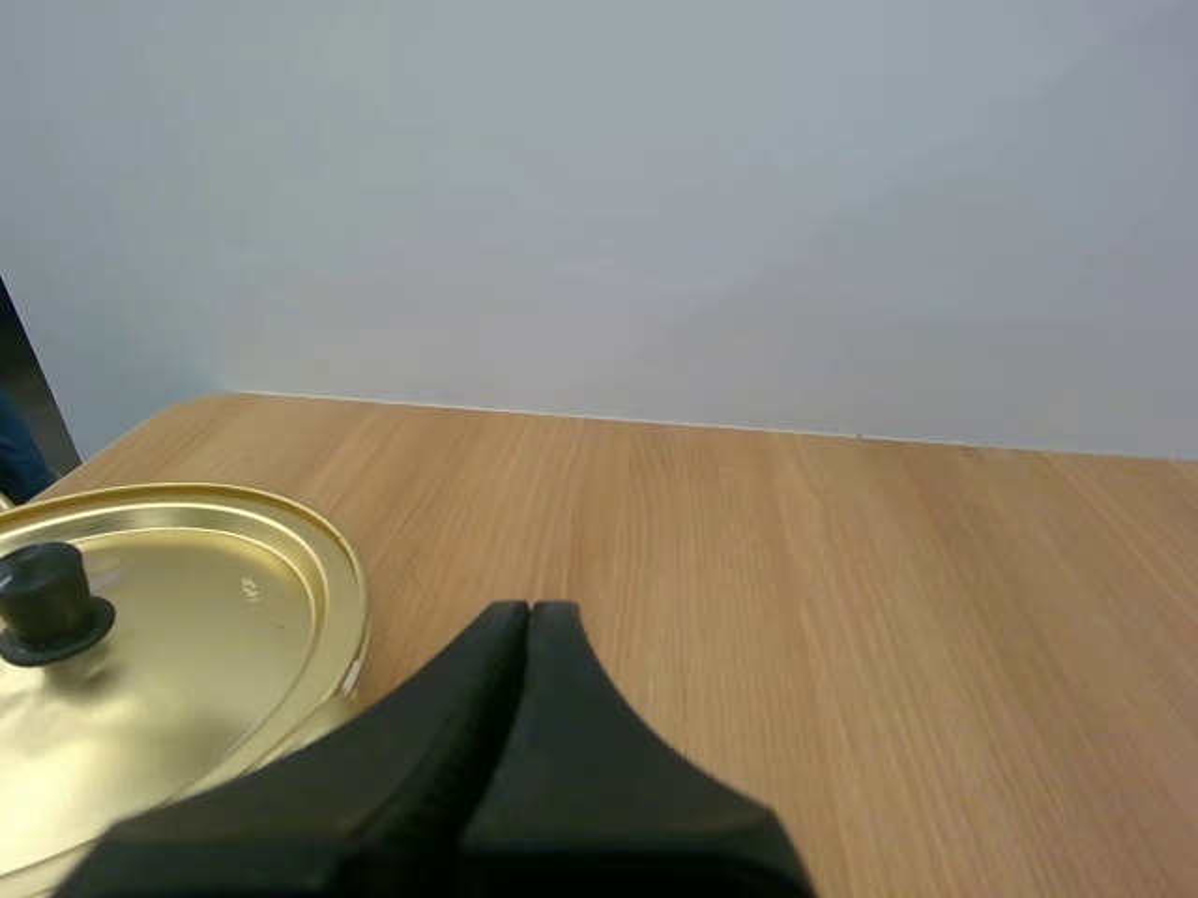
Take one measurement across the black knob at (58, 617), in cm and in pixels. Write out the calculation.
Real size ≈ 3.5 cm
Opposite edges: (58, 541), (58, 661)
Size in the image = 661 − 541 = 120 px
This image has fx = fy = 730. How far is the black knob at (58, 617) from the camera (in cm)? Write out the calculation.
Distance = focal length × real size ÷ size in the image = 730 × 3.5 ÷ 120 = 21.3 cm
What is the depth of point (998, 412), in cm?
48.3
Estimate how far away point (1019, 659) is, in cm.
31.9
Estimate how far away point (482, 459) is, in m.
0.456
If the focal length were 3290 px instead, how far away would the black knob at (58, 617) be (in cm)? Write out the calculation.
Distance = focal length × real size ÷ size in the image = 3290 × 3.5 ÷ 120 = 96.0 cm
